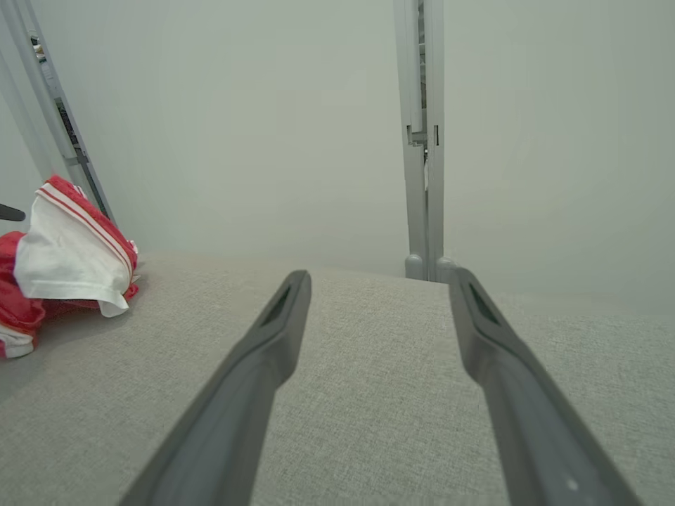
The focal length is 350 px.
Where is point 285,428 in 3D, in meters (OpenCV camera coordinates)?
(-0.035, 0.118, 0.236)

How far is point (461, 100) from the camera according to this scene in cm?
57.1

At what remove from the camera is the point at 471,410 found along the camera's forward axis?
22.4 centimetres

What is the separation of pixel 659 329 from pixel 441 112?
0.460m

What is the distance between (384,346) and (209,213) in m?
0.811

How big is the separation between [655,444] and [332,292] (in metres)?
0.295

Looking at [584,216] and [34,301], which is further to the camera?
[584,216]

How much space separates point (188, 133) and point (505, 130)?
2.419ft

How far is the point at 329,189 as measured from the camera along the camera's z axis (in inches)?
30.38

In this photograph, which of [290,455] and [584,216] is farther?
[584,216]

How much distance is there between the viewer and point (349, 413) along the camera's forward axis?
0.237m

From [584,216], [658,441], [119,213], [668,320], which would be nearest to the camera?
[658,441]

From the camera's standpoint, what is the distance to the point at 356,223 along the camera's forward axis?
778 millimetres

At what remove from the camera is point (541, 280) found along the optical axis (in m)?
0.634

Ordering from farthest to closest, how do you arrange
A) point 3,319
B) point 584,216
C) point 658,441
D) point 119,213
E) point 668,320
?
point 119,213 > point 584,216 > point 3,319 > point 668,320 > point 658,441

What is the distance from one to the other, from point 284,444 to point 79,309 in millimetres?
358

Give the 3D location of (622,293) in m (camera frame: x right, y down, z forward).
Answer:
(0.511, 0.073, 0.574)

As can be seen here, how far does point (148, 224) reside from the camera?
3.713 ft

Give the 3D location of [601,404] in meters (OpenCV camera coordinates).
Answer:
(0.175, 0.101, 0.212)

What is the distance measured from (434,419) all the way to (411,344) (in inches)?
2.99

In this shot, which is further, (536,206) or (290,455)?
(536,206)

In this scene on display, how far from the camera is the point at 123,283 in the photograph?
1.375 feet

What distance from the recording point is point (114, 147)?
3.427ft
